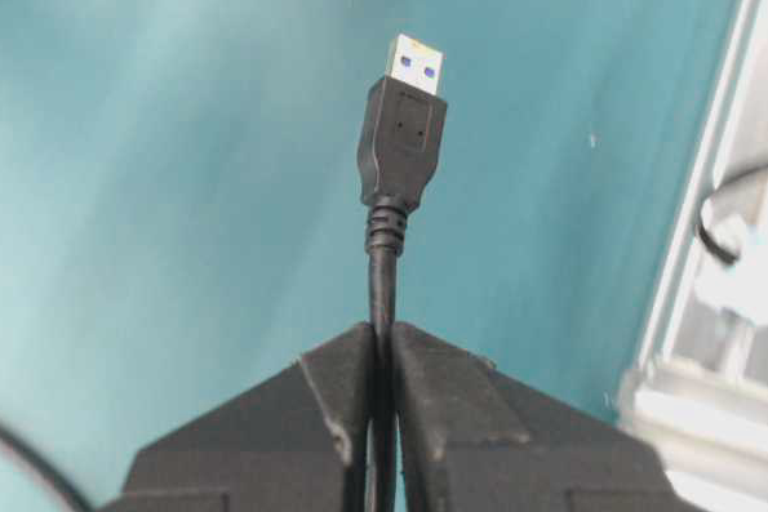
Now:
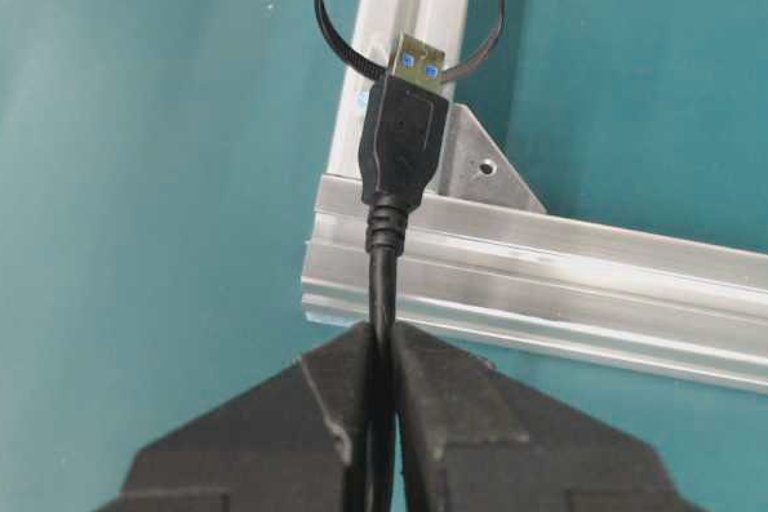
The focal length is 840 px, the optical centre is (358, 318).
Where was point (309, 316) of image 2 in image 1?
hidden
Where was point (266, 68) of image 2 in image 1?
[582, 209]
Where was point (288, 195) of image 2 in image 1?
[594, 353]
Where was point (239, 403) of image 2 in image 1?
on the gripper
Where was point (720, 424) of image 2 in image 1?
out of view
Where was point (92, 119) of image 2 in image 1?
hidden
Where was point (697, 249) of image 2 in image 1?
out of view
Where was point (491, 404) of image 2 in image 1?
on the gripper
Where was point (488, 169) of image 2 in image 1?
out of view
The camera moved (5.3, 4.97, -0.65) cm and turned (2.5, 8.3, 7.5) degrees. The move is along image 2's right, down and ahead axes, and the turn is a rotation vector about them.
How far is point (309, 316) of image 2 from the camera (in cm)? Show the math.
In image 1: hidden, so can't triangulate
Estimated depth ~ 23.6 cm
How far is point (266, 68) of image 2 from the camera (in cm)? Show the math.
In image 1: (582, 209)
Lens distortion: small
Without the rotation = (582, 209) rotated by (-2.5, -8.3, -7.5) degrees = (442, 229)
Shift in x = 442 - 266 = 176 px
Pixels from centre = 442 - 358 = 84 px
Depth = (focal length * move right - pixels from centre * move ahead) / shift = (840 * 5.3 - 84 * (-0.65)) / 176 = (4452 - (-54.6)) / 176 = 4506.6 / 176 = 25.6 cm
